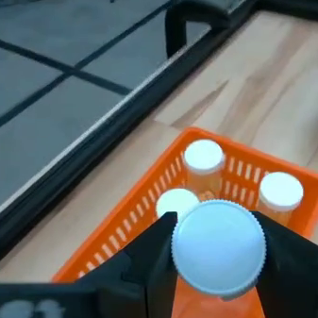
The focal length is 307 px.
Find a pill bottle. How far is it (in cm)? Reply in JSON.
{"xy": [218, 247], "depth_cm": 8.4}
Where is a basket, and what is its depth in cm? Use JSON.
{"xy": [131, 219], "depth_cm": 20.4}
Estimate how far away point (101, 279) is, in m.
0.061
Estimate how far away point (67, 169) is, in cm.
27.1
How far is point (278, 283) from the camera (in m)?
0.077
